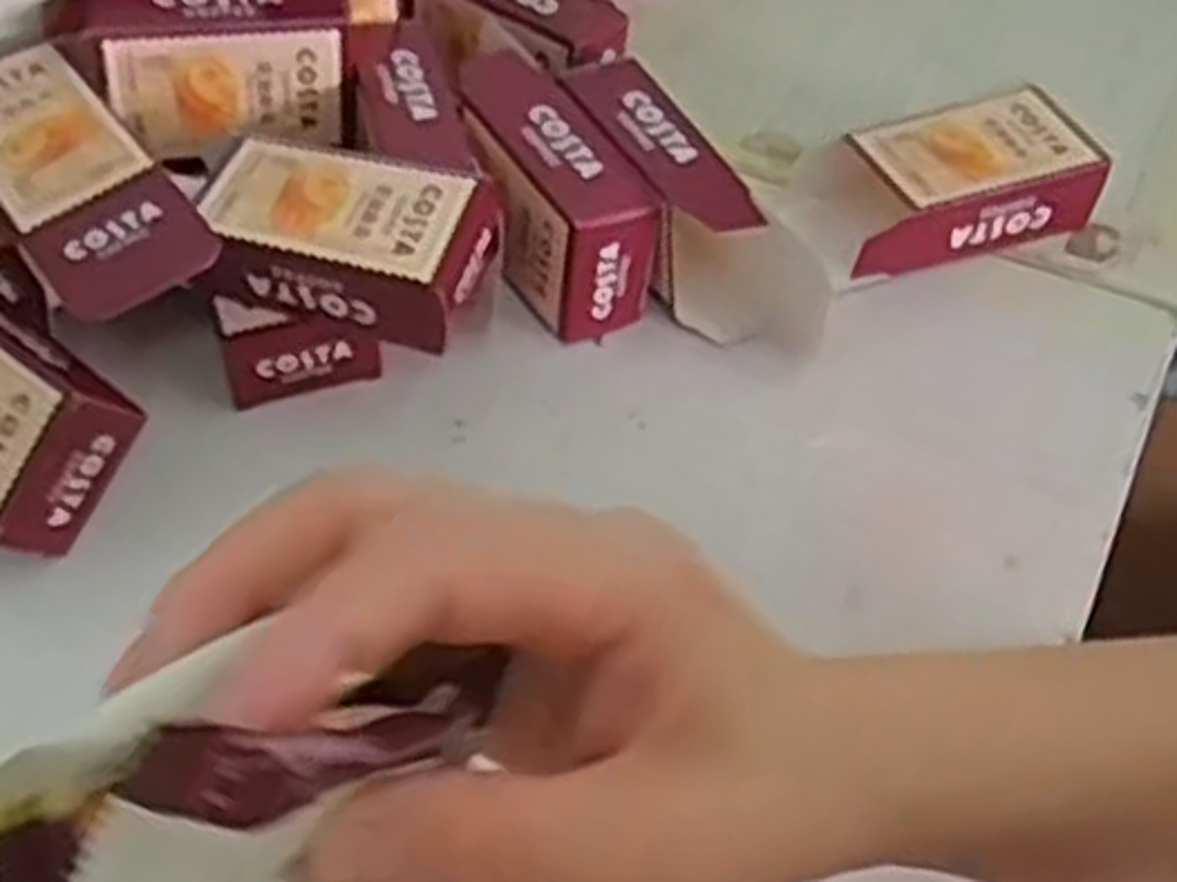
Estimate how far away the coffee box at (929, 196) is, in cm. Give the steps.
Opposite edges: (793, 224), (1097, 142)
True size ≈ 12.7 cm
Size in pixels = √((1097 − 793)² + (224 − 142)²) = 315 px
Focal length ≈ 1440 px
Distance = focal length × true size ÷ size in pixels = 1440 × 12.7 ÷ 315 = 58.1 cm
